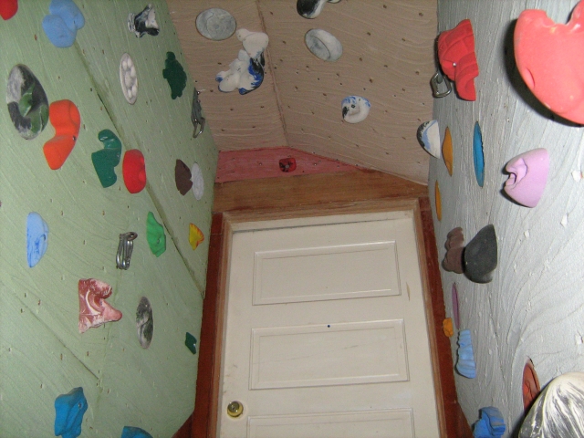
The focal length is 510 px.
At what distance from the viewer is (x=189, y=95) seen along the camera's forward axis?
2.06m

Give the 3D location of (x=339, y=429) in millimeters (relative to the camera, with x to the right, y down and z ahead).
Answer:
(165, 723, 1763)

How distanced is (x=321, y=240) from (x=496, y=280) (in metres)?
1.07

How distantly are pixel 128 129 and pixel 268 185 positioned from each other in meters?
0.88

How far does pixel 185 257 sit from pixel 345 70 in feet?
2.94

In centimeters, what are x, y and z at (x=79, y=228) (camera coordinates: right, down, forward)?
(-49, 2, 118)

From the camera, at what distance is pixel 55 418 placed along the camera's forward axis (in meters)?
1.05

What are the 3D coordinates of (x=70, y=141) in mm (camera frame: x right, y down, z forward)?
(-498, -173, 1152)

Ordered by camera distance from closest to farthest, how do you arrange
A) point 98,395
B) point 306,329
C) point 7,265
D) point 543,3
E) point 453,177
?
point 543,3 → point 7,265 → point 98,395 → point 453,177 → point 306,329

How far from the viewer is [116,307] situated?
1.34 m

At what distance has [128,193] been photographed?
4.74ft

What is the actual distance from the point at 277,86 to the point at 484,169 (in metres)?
1.14

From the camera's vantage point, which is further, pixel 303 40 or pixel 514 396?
pixel 303 40

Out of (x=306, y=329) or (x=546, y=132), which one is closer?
(x=546, y=132)

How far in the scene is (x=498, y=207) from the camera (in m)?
1.06

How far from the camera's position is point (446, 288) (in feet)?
5.98

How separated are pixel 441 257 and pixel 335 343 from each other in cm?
50

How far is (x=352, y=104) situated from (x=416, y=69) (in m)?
0.31

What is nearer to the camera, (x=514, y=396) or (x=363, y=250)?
(x=514, y=396)

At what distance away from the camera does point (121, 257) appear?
1340 mm

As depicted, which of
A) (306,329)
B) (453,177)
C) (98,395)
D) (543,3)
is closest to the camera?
(543,3)

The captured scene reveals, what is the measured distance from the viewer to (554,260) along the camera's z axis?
0.77 m

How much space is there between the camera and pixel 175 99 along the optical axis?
75.4 inches
